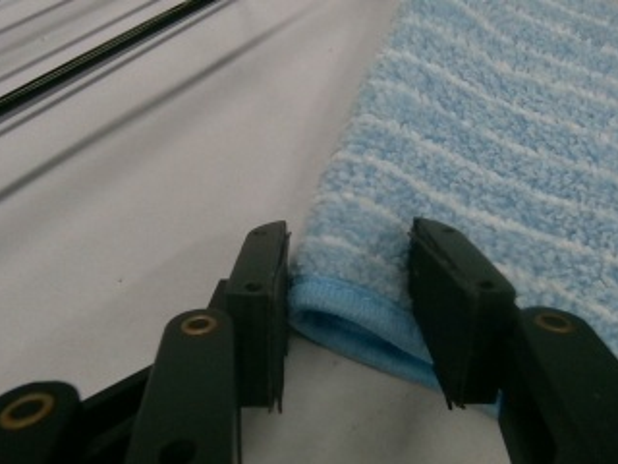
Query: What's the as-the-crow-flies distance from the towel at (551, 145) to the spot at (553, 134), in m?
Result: ~0.005 meters
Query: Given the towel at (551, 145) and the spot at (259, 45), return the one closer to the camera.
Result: The towel at (551, 145)
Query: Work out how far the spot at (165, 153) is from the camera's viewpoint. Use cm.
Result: ~13.0 centimeters
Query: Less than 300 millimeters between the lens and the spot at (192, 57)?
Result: Yes
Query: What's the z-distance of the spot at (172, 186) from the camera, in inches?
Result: ~4.9 inches
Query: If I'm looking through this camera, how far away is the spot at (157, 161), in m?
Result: ~0.128 meters
